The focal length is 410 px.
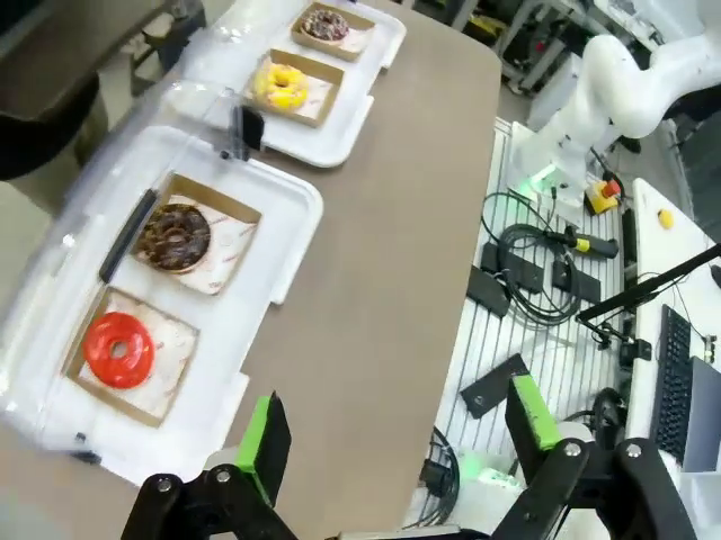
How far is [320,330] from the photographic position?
0.523 meters

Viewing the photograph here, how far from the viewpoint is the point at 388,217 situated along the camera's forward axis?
0.608 meters

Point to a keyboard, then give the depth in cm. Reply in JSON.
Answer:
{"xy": [675, 384], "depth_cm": 74.2}

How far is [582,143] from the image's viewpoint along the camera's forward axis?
0.761 meters

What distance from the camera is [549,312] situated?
0.767 m

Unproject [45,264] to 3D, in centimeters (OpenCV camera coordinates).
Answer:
(-29.3, -1.0, 30.3)

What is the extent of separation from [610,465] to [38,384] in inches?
14.86

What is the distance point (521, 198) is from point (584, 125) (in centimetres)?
23.3

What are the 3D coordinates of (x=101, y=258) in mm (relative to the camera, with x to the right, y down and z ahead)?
(-215, -14, 295)

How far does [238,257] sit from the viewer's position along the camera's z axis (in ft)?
1.701

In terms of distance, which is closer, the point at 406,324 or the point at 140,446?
the point at 140,446

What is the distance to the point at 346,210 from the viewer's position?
1.945 ft

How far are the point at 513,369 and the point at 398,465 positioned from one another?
13.56 inches

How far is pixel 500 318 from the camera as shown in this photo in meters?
0.770

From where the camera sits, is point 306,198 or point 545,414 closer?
point 545,414

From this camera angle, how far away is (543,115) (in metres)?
2.080

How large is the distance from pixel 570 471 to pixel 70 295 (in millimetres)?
357

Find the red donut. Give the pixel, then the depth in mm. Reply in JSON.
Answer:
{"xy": [118, 350], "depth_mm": 424}

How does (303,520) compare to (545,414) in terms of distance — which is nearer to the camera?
(545,414)
